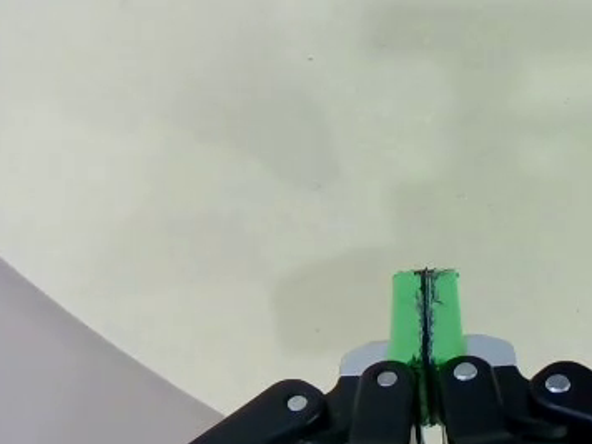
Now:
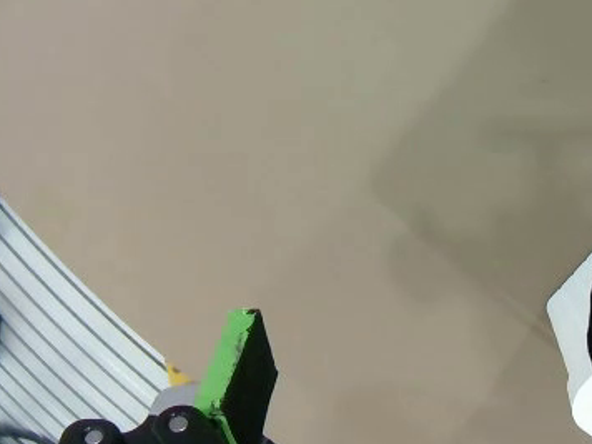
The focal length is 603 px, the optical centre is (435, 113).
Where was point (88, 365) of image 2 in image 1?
out of view
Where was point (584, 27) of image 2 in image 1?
hidden
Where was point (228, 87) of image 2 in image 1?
out of view
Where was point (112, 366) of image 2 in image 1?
out of view
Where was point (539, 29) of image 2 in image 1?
hidden
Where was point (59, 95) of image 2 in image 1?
out of view
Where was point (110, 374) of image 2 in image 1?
out of view
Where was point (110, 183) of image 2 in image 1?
out of view
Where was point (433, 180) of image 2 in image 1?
out of view
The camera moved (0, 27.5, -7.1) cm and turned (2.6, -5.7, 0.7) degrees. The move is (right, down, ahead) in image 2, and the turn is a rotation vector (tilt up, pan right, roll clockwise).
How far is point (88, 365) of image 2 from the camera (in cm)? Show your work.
In image 1: out of view, so can't triangulate
Depth ≈ 54.4 cm
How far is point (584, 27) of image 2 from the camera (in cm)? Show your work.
In image 1: hidden, so can't triangulate
Depth ≈ 39.9 cm
